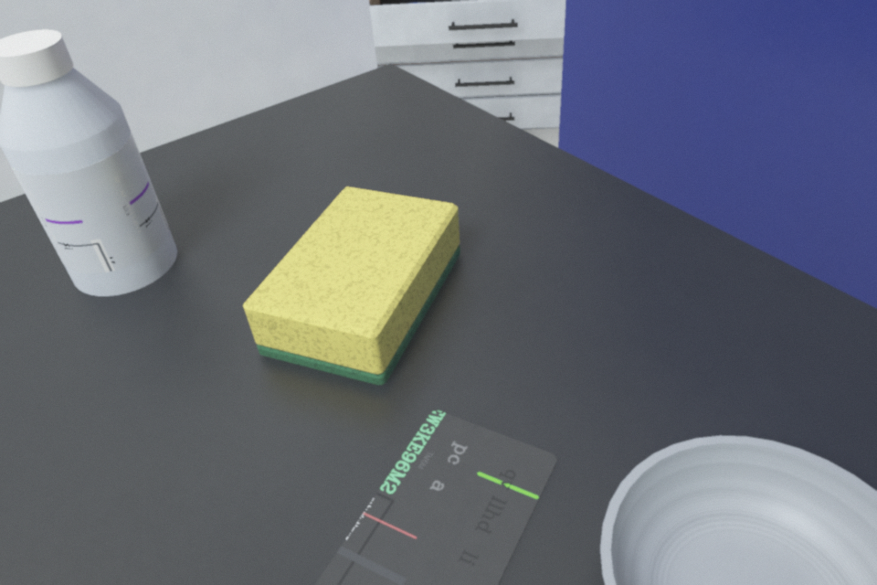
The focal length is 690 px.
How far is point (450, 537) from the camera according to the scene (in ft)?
0.782

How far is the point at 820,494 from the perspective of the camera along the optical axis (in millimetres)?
224

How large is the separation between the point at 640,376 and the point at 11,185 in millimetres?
431

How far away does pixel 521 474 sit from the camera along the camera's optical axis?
0.255m

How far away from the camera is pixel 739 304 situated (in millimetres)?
317

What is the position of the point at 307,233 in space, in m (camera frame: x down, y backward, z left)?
(-0.028, -0.329, 0.062)

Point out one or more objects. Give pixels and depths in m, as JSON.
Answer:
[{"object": "bottle", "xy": [80, 168], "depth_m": 0.309}]

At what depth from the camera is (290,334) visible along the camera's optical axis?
11.55 inches

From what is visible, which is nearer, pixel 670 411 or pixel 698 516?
pixel 698 516

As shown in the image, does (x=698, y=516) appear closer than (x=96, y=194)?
Yes

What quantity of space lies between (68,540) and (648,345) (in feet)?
0.788

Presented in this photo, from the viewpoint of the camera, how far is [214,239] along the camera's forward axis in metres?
0.385

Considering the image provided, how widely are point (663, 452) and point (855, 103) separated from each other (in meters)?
0.381

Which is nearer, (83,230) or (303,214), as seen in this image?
(83,230)

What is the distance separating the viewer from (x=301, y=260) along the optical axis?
313mm

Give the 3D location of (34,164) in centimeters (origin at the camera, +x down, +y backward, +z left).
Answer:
(-5.6, -30.3, 17.7)

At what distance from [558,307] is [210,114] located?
1.122 feet

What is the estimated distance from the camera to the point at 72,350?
324mm
